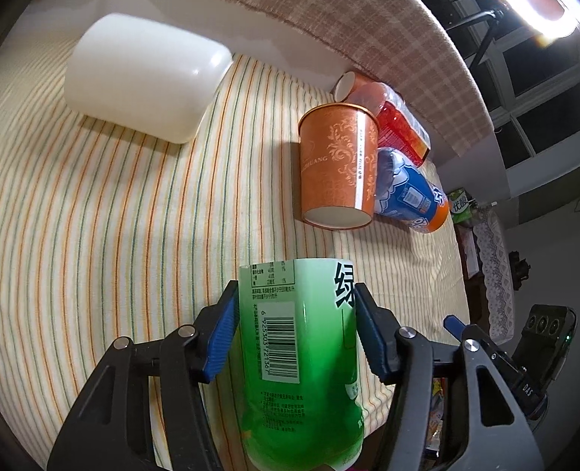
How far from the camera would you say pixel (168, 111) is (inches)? The camera sees pixel (168, 111) at a depth of 3.9 in.
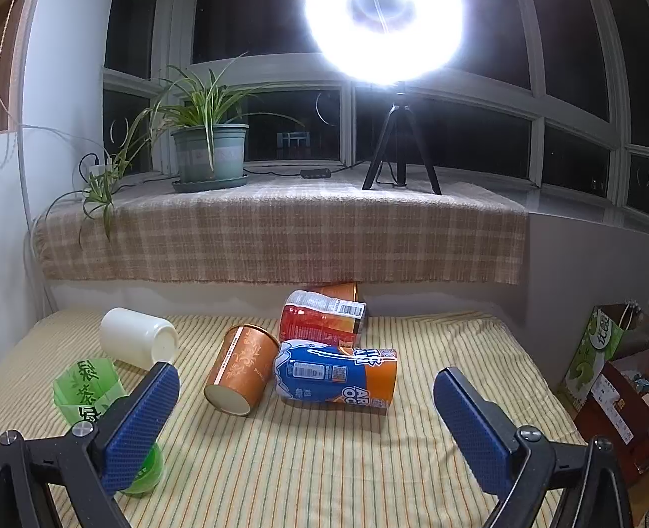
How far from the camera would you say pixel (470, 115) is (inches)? The camera sees pixel (470, 115) at a depth of 42.5 in.
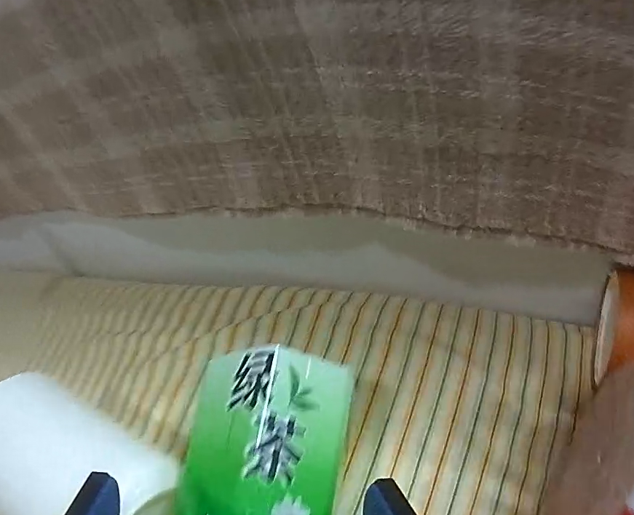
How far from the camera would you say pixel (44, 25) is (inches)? The camera sees pixel (44, 25) at a depth of 5.0 in.
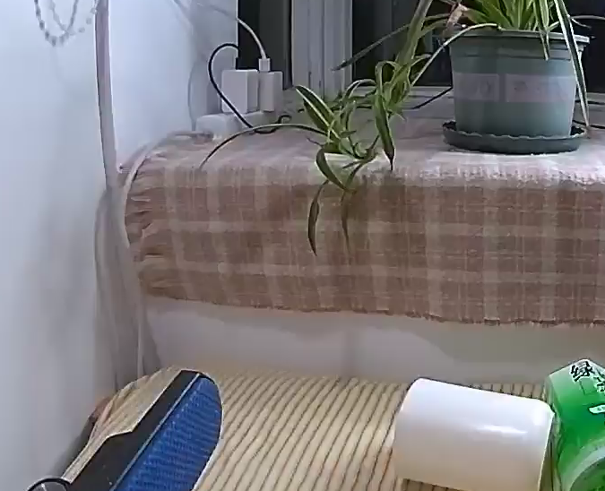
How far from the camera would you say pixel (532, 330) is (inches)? The camera sees pixel (532, 330) at a depth of 17.8 in.
